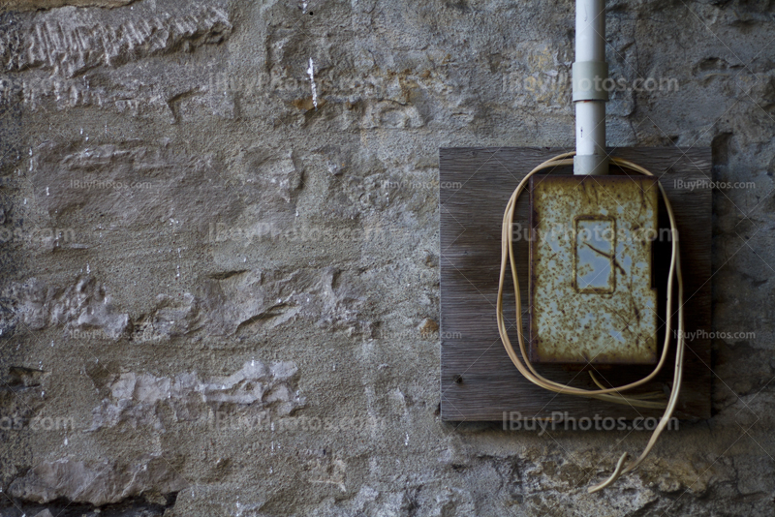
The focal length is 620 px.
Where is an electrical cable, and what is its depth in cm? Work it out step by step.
Pixel: (604, 391)
Edges: (537, 167), (647, 455)
Apparent size = sqrt((647 - 537)^2 + (455 - 167)^2) = 308 px
True size ≈ 34.2 cm
Distance from the camera = focal length * true size / apparent size = 620 * 34.2 / 308 = 68.8 cm
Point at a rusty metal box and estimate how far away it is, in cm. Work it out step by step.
Pixel: (593, 270)
Edges: (593, 177), (593, 363)
Apparent size = 363 - 177 = 186 px
True size ≈ 19.4 cm
Distance from the camera = focal length * true size / apparent size = 620 * 19.4 / 186 = 64.7 cm
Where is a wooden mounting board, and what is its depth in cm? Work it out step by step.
Pixel: (478, 287)
Edges: (441, 304), (710, 263)
Apparent size = sqrt((710 - 441)^2 + (304 - 263)^2) = 272 px
True size ≈ 31.5 cm
Distance from the camera = focal length * true size / apparent size = 620 * 31.5 / 272 = 71.8 cm
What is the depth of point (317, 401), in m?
0.736
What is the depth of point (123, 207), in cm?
74.3
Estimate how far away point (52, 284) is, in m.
0.743
